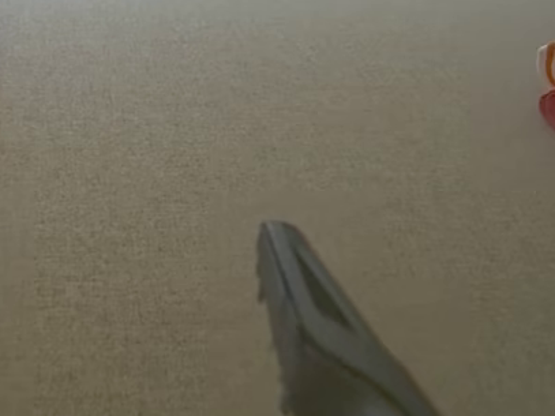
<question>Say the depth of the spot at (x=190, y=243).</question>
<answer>0.243 metres</answer>
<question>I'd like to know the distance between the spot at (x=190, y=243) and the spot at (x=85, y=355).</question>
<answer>0.060 metres</answer>
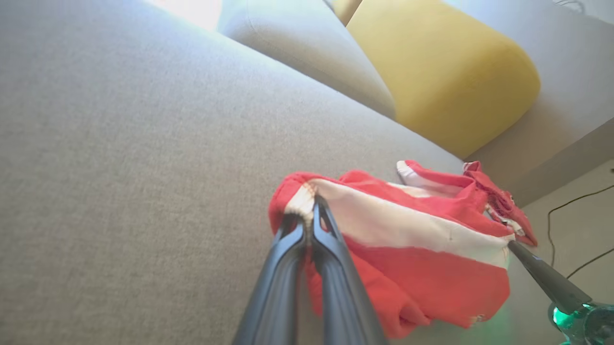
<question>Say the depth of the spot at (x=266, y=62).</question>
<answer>0.360 metres</answer>
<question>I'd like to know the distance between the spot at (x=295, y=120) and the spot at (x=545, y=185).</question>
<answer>1.021 metres</answer>
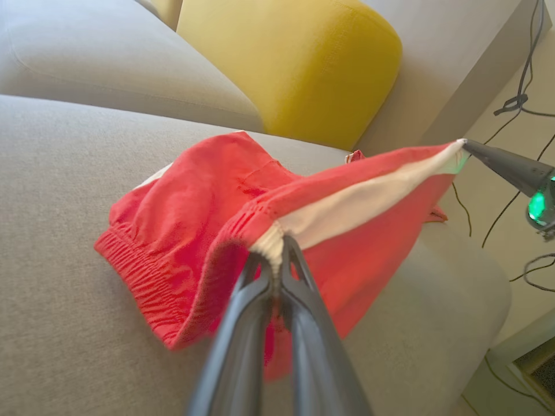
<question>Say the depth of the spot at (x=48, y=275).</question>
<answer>0.163 metres</answer>
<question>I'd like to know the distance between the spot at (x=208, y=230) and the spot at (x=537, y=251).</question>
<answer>0.971 metres</answer>
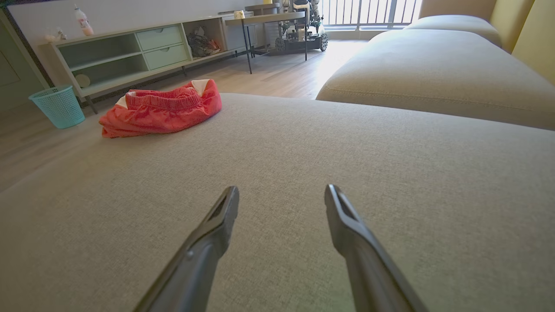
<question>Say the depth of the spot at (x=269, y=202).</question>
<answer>0.186 metres</answer>
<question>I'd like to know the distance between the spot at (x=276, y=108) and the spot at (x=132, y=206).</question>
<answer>0.254 metres</answer>
